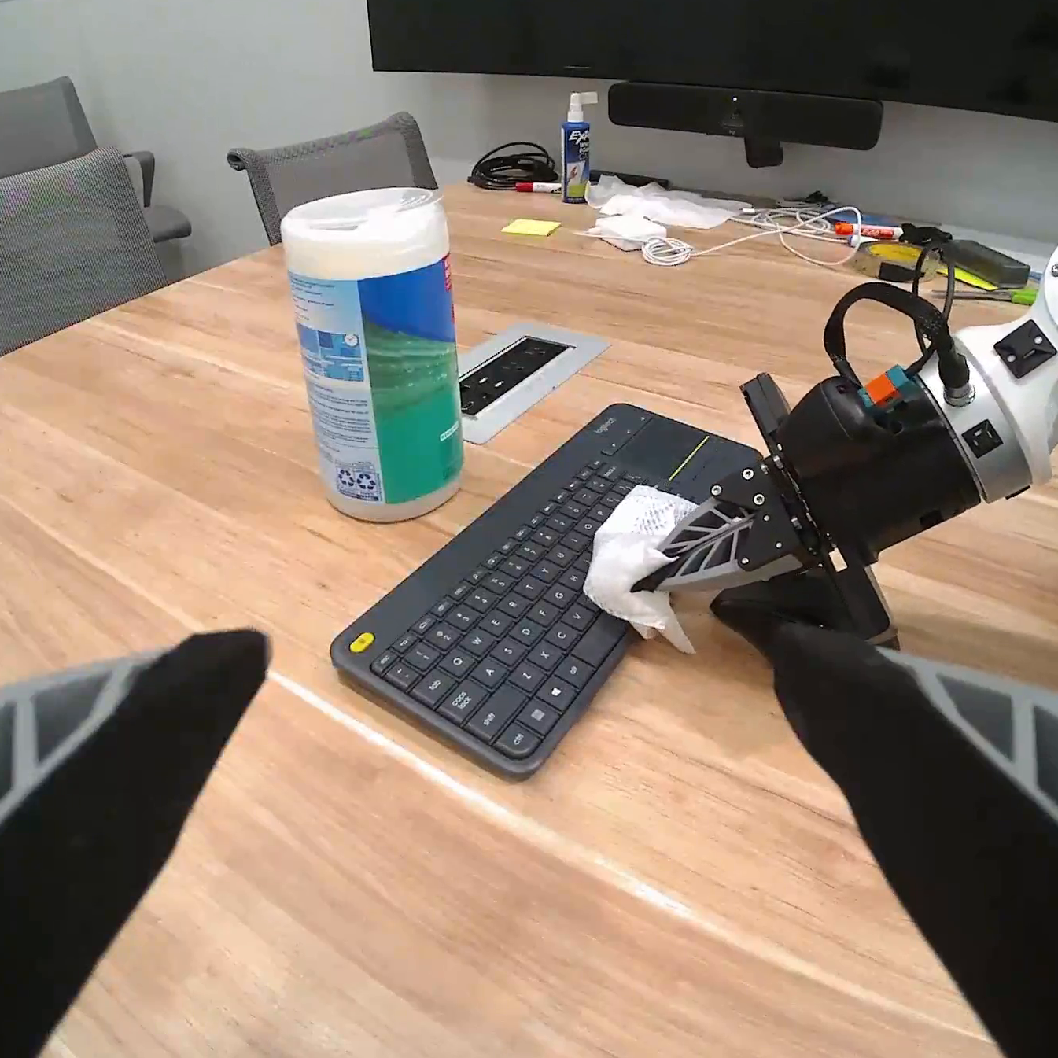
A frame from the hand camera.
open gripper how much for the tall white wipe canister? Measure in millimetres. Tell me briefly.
About 101 millimetres across.
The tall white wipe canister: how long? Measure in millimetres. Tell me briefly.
225 millimetres, roughly.
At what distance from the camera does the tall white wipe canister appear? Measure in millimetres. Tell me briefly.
Maybe 450 millimetres.
